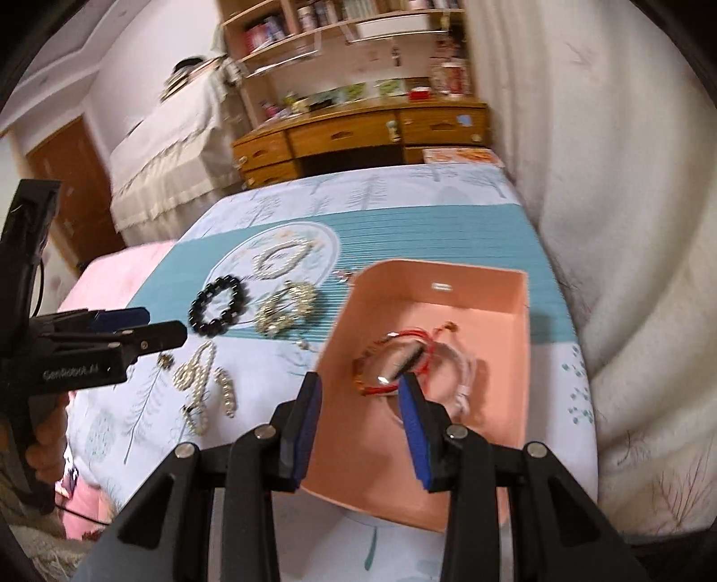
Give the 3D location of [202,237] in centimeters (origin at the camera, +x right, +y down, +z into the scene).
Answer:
(-31.8, -14.3, 47.5)

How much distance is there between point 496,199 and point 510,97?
0.597 metres

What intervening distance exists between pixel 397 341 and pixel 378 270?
0.059 meters

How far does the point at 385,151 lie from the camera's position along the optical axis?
0.996 m

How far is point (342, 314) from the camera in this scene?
0.193 m

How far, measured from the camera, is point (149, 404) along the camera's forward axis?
0.226 meters

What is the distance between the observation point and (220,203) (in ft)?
1.960

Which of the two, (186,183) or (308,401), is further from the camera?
(186,183)

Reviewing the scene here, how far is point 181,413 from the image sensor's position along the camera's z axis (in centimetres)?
21.3

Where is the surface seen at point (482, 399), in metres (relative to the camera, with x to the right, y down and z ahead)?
(0.086, 0.064, 0.172)

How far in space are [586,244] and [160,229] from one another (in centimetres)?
215.2

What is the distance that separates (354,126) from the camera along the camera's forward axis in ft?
3.059

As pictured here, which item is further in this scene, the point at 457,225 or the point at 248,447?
the point at 457,225

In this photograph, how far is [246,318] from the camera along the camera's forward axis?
0.282 meters

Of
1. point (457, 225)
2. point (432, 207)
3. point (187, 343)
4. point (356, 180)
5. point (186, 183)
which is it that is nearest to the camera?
point (187, 343)

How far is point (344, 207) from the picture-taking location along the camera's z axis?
40.3cm

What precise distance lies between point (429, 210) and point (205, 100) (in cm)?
147.8
